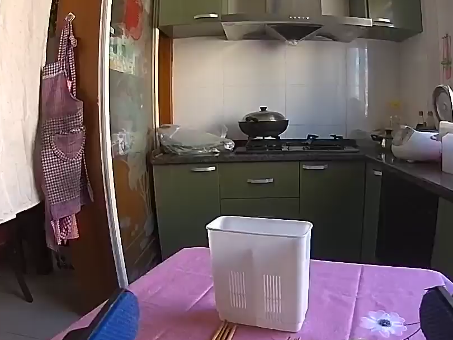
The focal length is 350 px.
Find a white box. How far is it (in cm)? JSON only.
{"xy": [260, 256], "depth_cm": 46.5}
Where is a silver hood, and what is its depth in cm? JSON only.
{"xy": [292, 17], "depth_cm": 187.8}
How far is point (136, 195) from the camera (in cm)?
175.1
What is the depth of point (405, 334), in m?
0.466
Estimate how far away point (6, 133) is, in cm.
100.9
